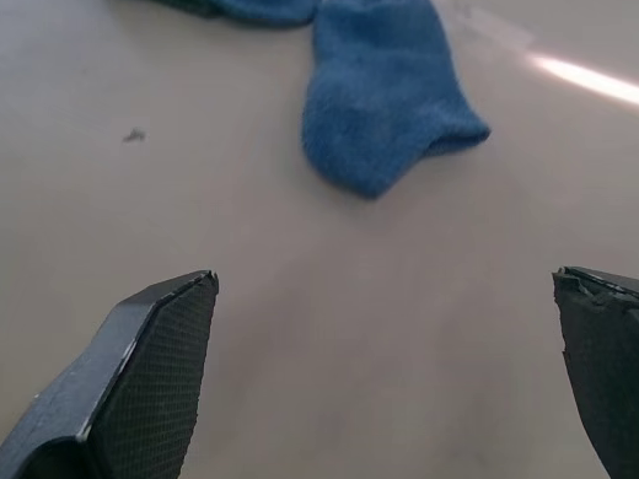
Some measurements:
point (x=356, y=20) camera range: 26.4 centimeters
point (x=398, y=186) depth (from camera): 20.9 centimeters
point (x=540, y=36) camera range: 29.8 centimeters
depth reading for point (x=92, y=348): 6.8 centimeters
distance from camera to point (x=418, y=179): 21.2 centimeters
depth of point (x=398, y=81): 23.1 centimeters
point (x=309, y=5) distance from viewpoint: 27.1 centimeters
